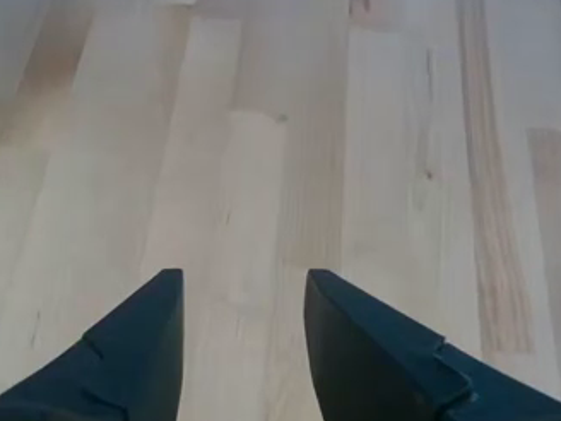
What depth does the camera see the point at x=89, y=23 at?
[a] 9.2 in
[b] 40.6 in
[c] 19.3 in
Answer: c
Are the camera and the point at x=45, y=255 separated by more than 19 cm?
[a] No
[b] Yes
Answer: b
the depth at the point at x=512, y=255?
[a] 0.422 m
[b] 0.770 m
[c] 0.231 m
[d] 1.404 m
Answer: a
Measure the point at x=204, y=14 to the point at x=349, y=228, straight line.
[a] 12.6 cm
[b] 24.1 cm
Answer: b
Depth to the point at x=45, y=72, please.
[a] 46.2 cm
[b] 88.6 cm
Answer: a
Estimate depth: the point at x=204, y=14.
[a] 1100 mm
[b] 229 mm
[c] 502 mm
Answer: c
